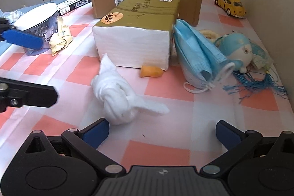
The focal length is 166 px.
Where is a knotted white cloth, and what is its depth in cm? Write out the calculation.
Location: (119, 96)
Opposite edges: (106, 118), (132, 87)
Apparent size = sqrt((132 - 106)**2 + (118 - 87)**2) = 40 px
Real size ~ 3.6 cm
Depth = focal length * real size / apparent size = 166 * 3.6 / 40 = 14.9 cm
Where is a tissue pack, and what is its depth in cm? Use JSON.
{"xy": [135, 35], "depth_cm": 18.0}
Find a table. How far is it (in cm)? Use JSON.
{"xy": [160, 152], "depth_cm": 13.6}
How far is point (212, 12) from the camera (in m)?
0.38
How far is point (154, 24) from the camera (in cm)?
18.1
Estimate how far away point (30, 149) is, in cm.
6.0
